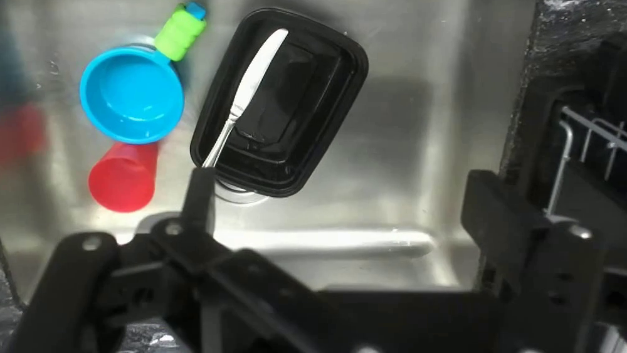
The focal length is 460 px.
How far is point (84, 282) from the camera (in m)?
0.093
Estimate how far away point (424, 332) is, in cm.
8.4
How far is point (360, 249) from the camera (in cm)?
64.4
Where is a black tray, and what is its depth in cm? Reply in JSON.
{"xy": [289, 108], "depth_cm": 57.8}
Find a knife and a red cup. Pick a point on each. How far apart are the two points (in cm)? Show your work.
Knife: pixel (252, 83), depth ~ 55.1 cm
Red cup: pixel (123, 177), depth ~ 55.4 cm
Offset across the image ~ 19.3 cm
Depth offset = 55.4 - 55.1 = 0.3 cm
Straight-line distance = sqrt(offset across the image**2 + depth offset**2) = sqrt(19.3**2 + 0.3**2) = 19.3 cm
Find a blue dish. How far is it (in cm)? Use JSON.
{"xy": [131, 93], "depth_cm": 56.0}
